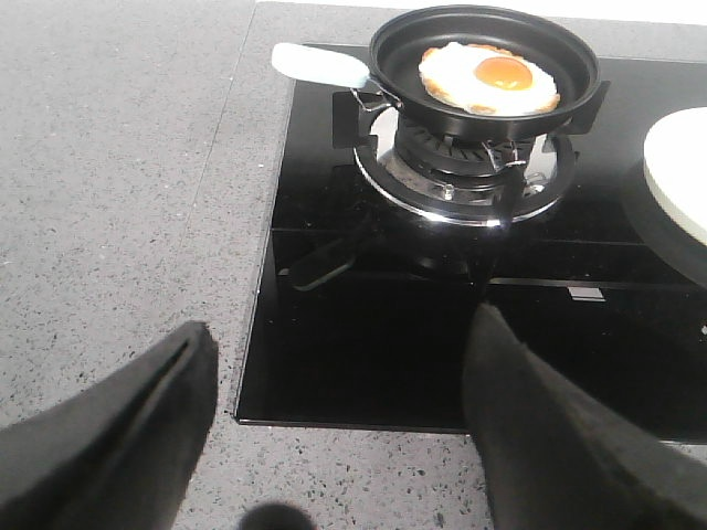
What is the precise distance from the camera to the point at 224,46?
0.57 metres

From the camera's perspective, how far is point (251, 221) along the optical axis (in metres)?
0.40

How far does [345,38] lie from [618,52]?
0.970 ft

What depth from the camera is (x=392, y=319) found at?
1.122ft

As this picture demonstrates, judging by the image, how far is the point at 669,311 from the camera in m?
0.35

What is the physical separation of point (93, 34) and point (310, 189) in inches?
13.13

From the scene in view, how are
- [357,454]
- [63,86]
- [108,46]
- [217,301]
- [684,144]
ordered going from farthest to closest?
[108,46]
[63,86]
[684,144]
[217,301]
[357,454]

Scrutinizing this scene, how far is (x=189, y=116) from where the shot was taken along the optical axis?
0.48 meters

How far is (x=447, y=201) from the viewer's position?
0.40m

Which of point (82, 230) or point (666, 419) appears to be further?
point (82, 230)

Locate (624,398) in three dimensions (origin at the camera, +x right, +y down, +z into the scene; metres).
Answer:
(0.154, 0.090, 0.311)

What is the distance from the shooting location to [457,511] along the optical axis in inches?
10.65

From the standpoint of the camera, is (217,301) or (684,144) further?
(684,144)

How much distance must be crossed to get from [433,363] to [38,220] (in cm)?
29.7

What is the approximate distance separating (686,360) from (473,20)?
300 millimetres

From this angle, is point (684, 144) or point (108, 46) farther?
point (108, 46)

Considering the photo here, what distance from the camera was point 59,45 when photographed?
55.7cm

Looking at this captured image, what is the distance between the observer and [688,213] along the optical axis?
38.9cm

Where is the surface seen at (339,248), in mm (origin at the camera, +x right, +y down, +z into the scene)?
(-10, 6, 381)

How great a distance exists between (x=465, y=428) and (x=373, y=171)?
203 millimetres

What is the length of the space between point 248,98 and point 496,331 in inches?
17.46

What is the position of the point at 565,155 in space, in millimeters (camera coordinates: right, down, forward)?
(171, -69, 441)

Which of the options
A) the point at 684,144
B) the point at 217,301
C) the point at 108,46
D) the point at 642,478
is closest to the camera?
the point at 642,478
